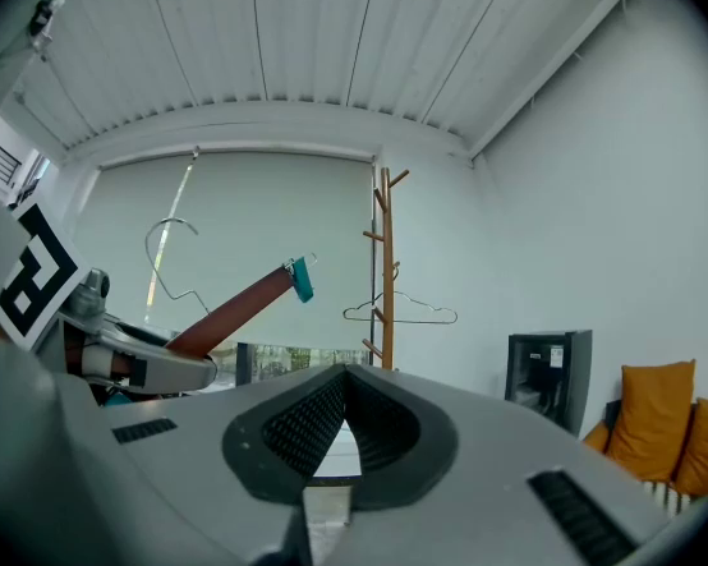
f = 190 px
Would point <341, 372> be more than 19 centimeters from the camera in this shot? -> nope
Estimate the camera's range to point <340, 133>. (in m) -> 1.420
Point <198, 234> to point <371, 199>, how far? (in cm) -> 148.0
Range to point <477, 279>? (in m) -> 1.382
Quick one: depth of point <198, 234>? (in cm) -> 126.0
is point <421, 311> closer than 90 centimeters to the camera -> nope
